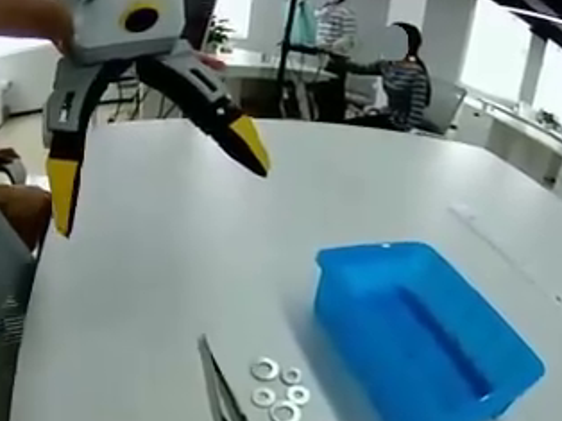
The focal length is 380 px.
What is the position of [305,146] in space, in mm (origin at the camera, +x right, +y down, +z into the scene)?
(48, -128, 739)

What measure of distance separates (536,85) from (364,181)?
632.2 cm

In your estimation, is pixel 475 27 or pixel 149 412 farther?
pixel 475 27

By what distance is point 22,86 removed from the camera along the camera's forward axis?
352.8 cm

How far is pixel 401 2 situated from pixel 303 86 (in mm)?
2665

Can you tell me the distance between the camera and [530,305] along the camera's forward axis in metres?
0.372

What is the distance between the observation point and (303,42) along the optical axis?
6.458 ft

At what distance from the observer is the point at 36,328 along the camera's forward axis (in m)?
0.239

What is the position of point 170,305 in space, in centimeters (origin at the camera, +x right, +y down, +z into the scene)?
(-8.9, 7.4, 28.8)

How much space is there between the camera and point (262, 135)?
765 millimetres

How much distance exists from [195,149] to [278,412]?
0.504m

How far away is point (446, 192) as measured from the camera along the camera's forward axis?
0.648 meters

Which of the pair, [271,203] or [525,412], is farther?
[271,203]

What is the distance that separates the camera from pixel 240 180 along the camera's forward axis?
21.15 inches

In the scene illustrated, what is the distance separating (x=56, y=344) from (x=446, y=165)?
2.753 feet

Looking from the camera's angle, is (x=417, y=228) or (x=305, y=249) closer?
(x=305, y=249)

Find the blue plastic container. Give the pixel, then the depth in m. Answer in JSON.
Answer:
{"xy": [425, 337], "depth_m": 0.294}

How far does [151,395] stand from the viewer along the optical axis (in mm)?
209
